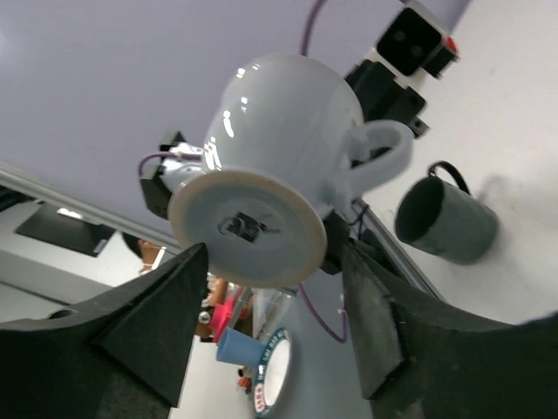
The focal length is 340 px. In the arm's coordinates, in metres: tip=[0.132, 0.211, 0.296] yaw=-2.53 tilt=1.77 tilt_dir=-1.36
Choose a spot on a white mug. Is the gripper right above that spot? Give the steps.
White mug: pixel (288, 131)
Where the gripper would land: (273, 250)
Error right in the image ≈ 0.045 m
Error up in the image ≈ 0.019 m
Image right, in the arm's axes = (cos(yaw), sin(yaw)) = (cos(-2.53), sin(-2.53)) = (-0.819, -0.574)
Image up, in the arm's axes = (-sin(yaw), cos(yaw)) = (0.574, -0.819)
Move = error right × image right + error up × image up = 0.045 × (-0.819, -0.574) + 0.019 × (0.574, -0.819) = (-0.026, -0.041) m
New position = tip + move = (0.132, 0.211) + (-0.026, -0.041) = (0.106, 0.170) m
Length of the move = √((-0.026)² + (-0.041)²) = 0.049 m
Lined up (within 0.02 m)? 0.049 ≥ 0.02, so no
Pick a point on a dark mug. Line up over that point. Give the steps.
Dark mug: pixel (440, 220)
Where the gripper would land: (273, 250)
Error right in the image ≈ -0.006 m (measured in the arm's xy plane; from this camera angle, the point appears right of the landing spot)
Error up in the image ≈ 0.212 m
Image right, in the arm's axes = (cos(yaw), sin(yaw)) = (cos(-2.53), sin(-2.53)) = (-0.819, -0.574)
Image up, in the arm's axes = (-sin(yaw), cos(yaw)) = (0.574, -0.819)
Move = error right × image right + error up × image up = -0.006 × (-0.819, -0.574) + 0.212 × (0.574, -0.819) = (0.127, -0.170) m
New position = tip + move = (0.132, 0.211) + (0.127, -0.170) = (0.259, 0.041) m
Length of the move = √(0.127² + (-0.170)²) = 0.212 m
Already lined up (within 0.02 m)? 0.212 ≥ 0.02, so no
